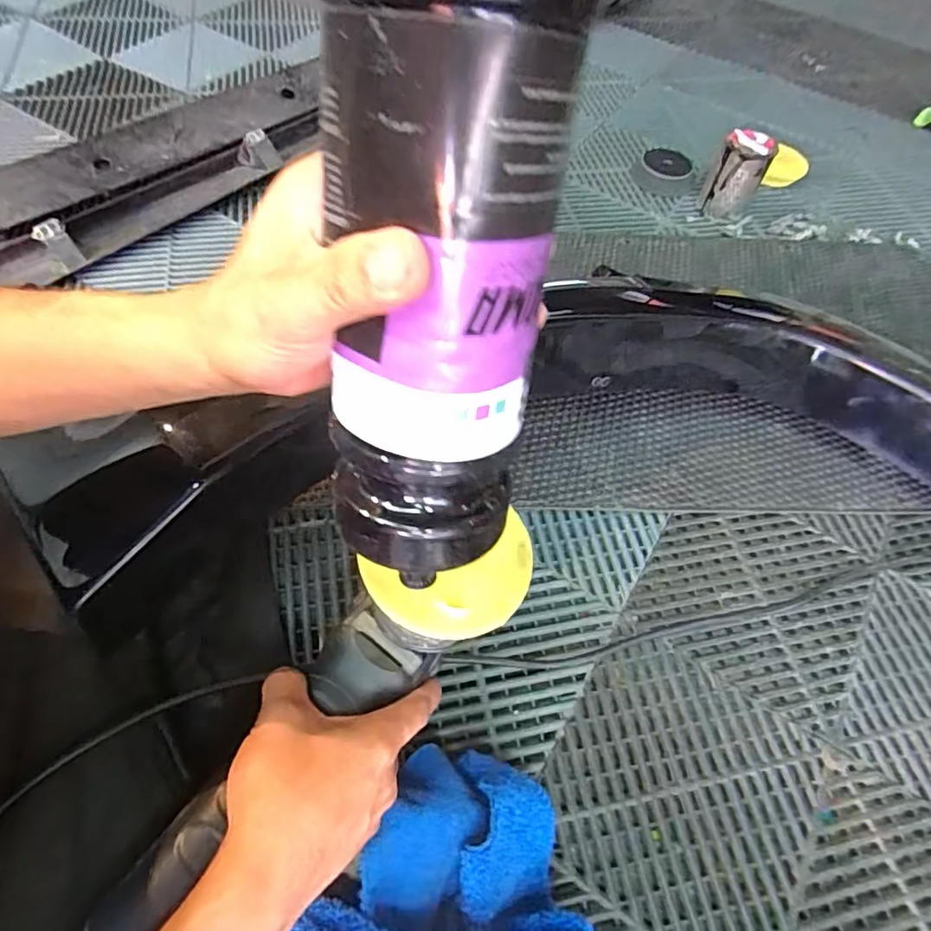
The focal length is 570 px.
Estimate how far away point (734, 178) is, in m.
0.805
